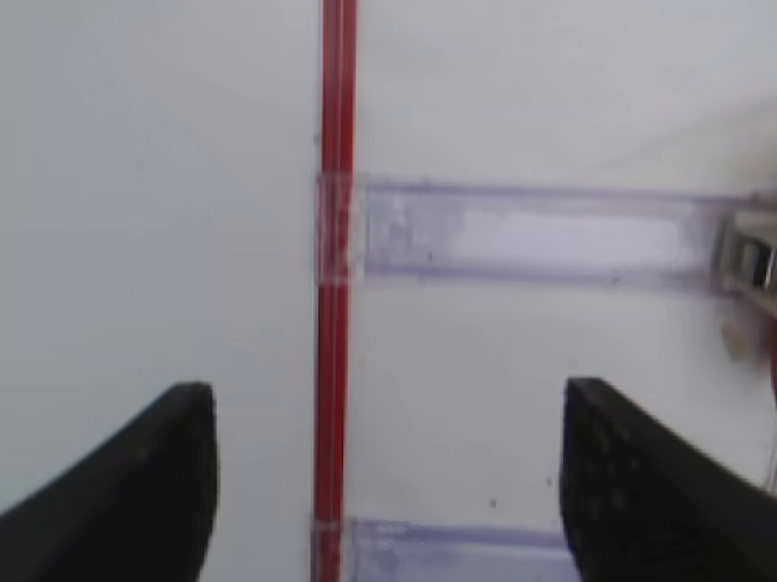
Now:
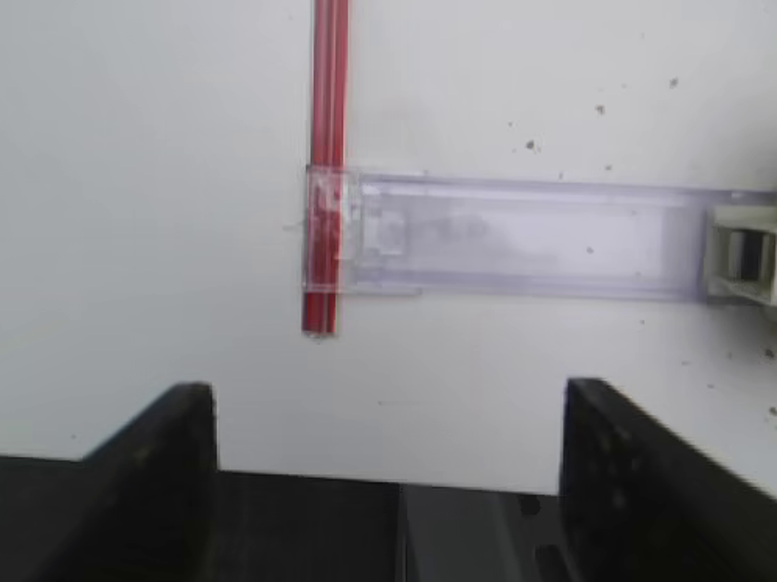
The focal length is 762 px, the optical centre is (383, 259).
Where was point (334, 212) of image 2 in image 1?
[336, 554]
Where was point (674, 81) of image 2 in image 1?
hidden
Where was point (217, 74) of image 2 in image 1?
[238, 459]
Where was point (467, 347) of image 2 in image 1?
out of view
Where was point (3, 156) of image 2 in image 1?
hidden
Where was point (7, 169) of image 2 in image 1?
hidden
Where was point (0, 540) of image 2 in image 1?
on the gripper
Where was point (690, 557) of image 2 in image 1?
on the gripper
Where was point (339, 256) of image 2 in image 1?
out of view
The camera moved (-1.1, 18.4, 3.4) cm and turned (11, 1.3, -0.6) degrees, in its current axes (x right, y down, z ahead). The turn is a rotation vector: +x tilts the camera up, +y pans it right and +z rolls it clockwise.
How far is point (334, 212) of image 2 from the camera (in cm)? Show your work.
Same point in image 1: (336, 554)
Lens distortion: small
Corrected for the turn = (336, 554) rotated by (-11, -1.3, 0.6) degrees = (309, 738)
Disparity in y = 738 - 212 = 526 px
Pixels from centre = 738 - 259 = 479 px
Depth = (focal length × move down - pixels from centre × move ahead) / disparity = (762 × 18.4 - 479 × 3.4) / 526 = (14020.8 - 1628.6) / 526 = 12392.2 / 526 = 23.6 cm
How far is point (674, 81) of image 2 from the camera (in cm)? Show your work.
Same point in image 1: hidden, so can't triangulate
Depth ≈ 22.9 cm
